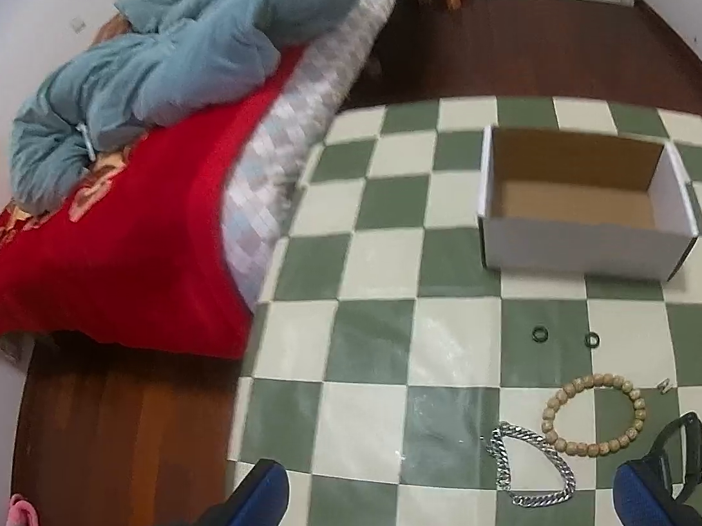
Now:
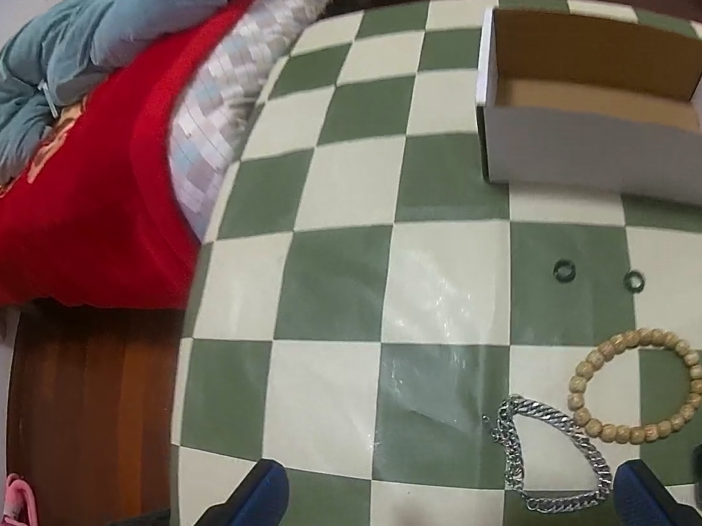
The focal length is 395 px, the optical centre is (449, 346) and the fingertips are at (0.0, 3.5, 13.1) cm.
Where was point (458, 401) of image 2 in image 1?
[463, 427]
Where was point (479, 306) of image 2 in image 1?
[478, 360]
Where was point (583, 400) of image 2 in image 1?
[552, 425]
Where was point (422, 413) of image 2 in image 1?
[437, 435]
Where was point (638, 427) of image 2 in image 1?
[594, 444]
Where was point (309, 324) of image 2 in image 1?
[352, 371]
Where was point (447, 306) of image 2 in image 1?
[455, 360]
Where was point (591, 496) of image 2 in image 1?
[560, 494]
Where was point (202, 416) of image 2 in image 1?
[259, 438]
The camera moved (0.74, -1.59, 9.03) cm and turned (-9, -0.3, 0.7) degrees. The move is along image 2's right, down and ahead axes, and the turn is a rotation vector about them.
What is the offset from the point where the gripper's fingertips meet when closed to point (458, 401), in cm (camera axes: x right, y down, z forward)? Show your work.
In image 1: (463, 427)
Lens distortion: small
With the camera's turn undone = (463, 427) rotated by (9, 0.3, -0.7) degrees = (465, 364)
Disparity in y = 364 - 401 = -37 px
Pixels from centre = 364 - 346 = 18 px
Depth = (focal length * move down - pixels from centre * move ahead) / disparity = (395 * (-1.59) - 18 * 9.03) / (-37) = (-628.05 - 162.54) / (-37) = -790.59 / (-37) = 21.4 cm
Right of the camera = (x - centre x) * depth / focal length = (458 - 449) * 21.4 / 395 = 0.5 cm
Down from the camera = (y - centre y) * depth / focal length = (401 - 346) * 21.4 / 395 = 3.0 cm
From the fingertips = (right, down, depth) - fingertips = (0.5, 3.0, 21.4) - (0.0, 3.5, 13.1) = (0.5, -0.5, 8.3) cm
Is that point where the fingertips would close? no
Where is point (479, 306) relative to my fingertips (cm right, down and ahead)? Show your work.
In image 1: (478, 360)
Lens distortion: small
With the camera's turn undone = (478, 360) rotated by (9, 0.3, -0.7) degrees = (480, 297)
Disparity in y = 297 - 306 = -9 px, too small to triangulate
Depth by eye: about 22.9 cm
Right of the camera = (x - centre x) * depth / focal length = (479 - 449) * 22.9 / 395 = 1.7 cm
Down from the camera = (y - centre y) * depth / focal length = (306 - 346) * 22.9 / 395 = -2.3 cm
From the fingertips = (right, down, depth) - fingertips = (1.7, -2.3, 22.9) - (0.0, 3.5, 13.1) = (1.7, -5.8, 9.8) cm
Is that point where the fingertips would close? no
